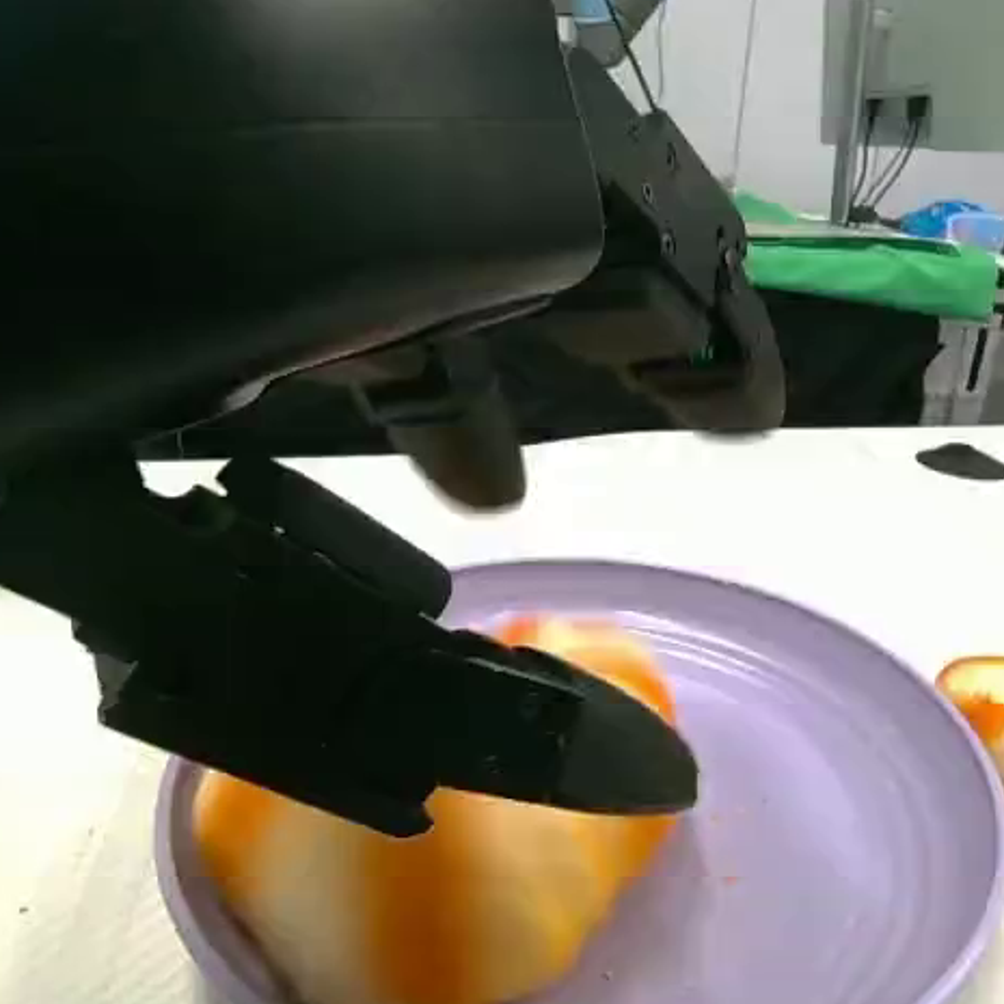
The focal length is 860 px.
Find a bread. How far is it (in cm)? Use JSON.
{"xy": [460, 918], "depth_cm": 16.0}
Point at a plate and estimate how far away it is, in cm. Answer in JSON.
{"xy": [834, 875], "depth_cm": 20.5}
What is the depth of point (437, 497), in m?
0.429
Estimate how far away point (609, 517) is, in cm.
42.1
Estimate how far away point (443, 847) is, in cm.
16.3
